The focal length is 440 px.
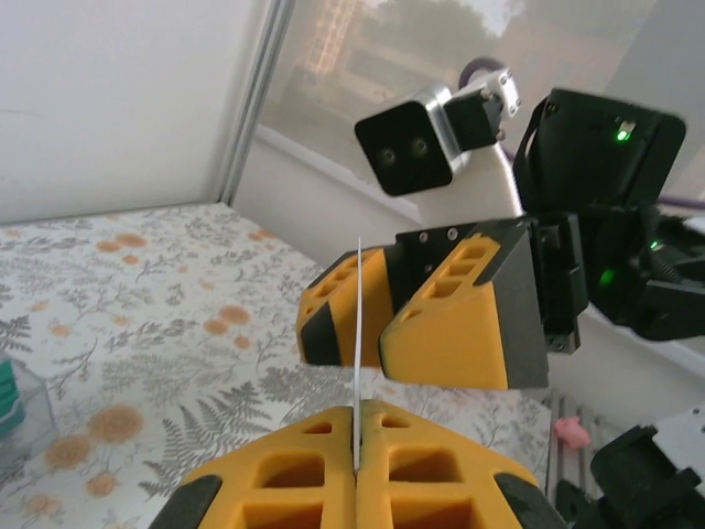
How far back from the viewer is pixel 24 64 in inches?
20.54

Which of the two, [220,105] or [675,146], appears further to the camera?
[220,105]

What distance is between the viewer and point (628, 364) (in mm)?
688

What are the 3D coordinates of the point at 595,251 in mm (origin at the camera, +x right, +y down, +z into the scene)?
(141, -7, 246)

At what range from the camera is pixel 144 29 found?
2.035 ft

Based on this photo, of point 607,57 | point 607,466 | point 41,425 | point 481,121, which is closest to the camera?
point 481,121

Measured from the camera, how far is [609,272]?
0.832 feet

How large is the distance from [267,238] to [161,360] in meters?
0.395

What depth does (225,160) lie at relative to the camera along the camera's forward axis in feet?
2.928

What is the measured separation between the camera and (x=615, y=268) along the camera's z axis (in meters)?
0.250

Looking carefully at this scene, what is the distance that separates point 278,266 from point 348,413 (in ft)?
2.151

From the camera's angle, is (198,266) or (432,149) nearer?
(432,149)

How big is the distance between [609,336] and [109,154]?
85.3 cm

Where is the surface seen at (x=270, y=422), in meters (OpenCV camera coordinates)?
(-0.078, 0.158, 0.434)

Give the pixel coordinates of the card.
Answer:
[359, 321]

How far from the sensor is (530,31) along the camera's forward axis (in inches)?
25.72

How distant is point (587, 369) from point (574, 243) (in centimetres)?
65.0

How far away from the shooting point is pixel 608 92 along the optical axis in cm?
62.4
